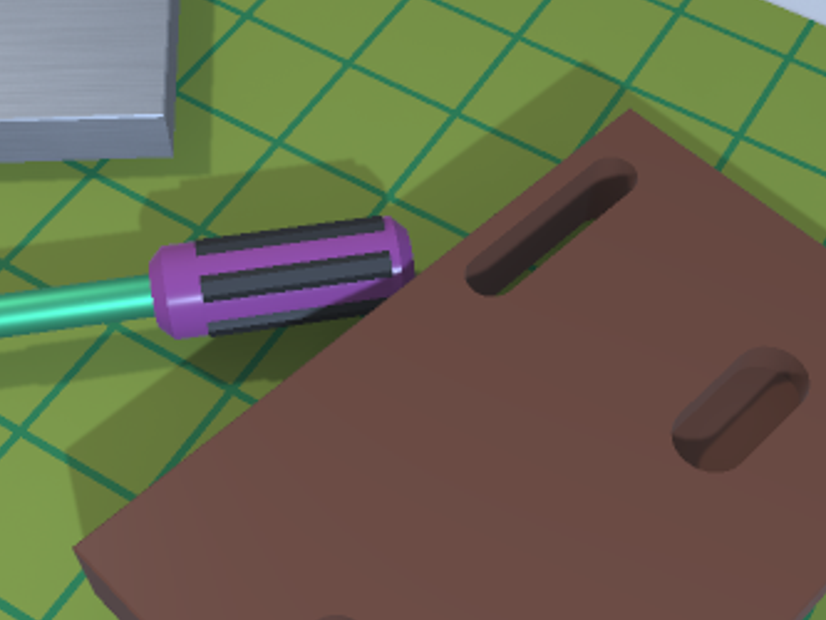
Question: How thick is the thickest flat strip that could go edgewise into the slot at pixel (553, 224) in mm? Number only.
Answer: 11

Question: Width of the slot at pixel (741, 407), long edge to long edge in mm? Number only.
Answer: 15

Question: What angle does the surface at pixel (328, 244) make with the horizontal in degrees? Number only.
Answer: 9

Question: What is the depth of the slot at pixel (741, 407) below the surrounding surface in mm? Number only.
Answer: 7

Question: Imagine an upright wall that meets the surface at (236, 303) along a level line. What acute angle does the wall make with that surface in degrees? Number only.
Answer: 21

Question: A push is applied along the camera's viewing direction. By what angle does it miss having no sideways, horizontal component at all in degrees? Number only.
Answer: 35

